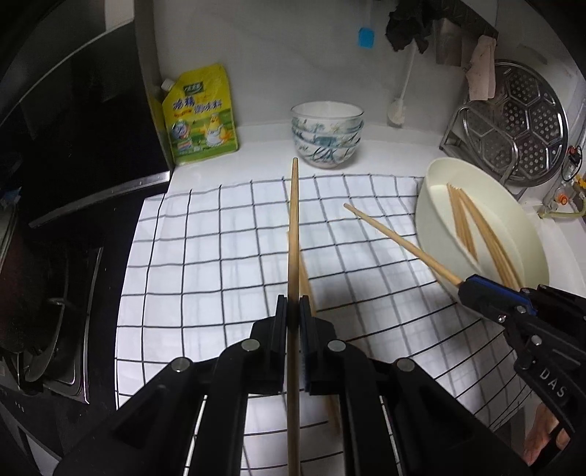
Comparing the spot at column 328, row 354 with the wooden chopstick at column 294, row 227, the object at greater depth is the wooden chopstick at column 294, row 227.
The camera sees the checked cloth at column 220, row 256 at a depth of 26 centimetres.
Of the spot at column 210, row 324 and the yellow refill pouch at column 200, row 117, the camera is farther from the yellow refill pouch at column 200, row 117.
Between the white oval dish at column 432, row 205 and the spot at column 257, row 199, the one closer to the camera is the white oval dish at column 432, row 205.
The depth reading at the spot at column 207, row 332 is 21 centimetres.
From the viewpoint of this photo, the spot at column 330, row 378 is 7 centimetres away.
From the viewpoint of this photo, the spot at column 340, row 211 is 31 centimetres away.
